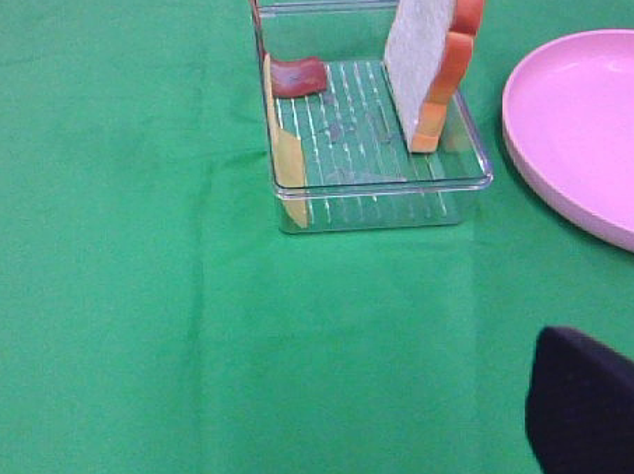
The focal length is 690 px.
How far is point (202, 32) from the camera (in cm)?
58.3
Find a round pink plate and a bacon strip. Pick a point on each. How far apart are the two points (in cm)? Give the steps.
Round pink plate: at (615, 146), depth ≈ 48.5 cm
Bacon strip: at (300, 76), depth ≈ 52.8 cm
Difference in the image plane ≈ 22.3 cm
Depth difference = 52.8 - 48.5 = 4.3 cm
Straight-line distance = √(difference in the image plane² + depth difference²) = √(22.3² + 4.3²) = 22.7 cm
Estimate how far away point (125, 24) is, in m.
0.590
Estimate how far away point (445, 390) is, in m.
0.377
